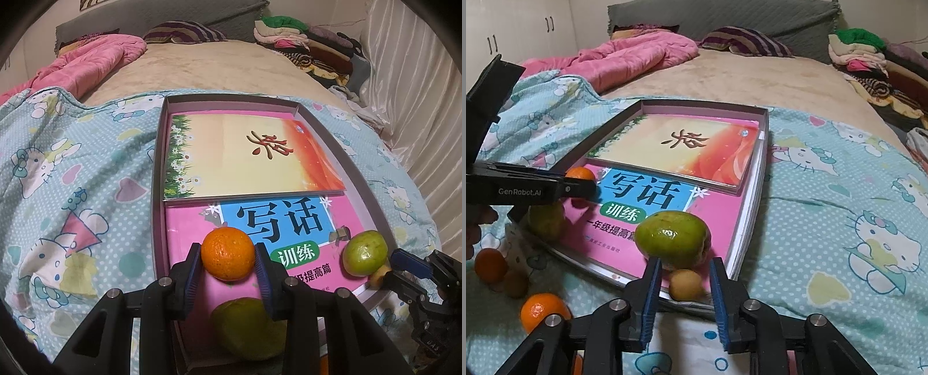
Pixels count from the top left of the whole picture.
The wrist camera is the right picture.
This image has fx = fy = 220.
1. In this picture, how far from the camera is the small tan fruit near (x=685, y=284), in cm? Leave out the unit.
12.1
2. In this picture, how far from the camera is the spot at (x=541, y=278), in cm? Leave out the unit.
14.0
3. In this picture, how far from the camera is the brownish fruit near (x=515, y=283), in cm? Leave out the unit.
12.8
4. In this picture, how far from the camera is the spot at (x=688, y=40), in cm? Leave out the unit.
111.5
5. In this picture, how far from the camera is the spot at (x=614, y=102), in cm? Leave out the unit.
45.8
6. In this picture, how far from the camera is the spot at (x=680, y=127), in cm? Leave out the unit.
30.9
